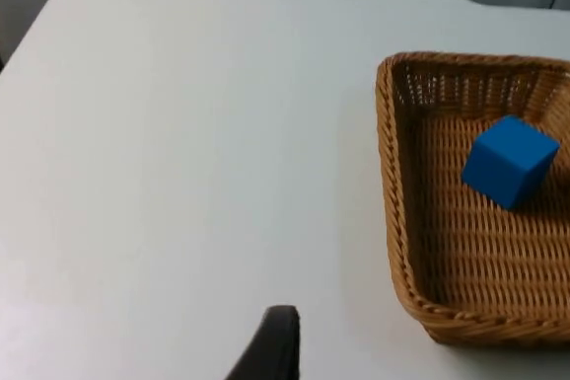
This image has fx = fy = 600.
Moving the blue cube @ 510,158 away from the photo's centre by pushing: which side is the pusher on, left or right?
left
To get the basket @ 488,275 out of the picture by the longest sideways route, do I slide it right or left?
left
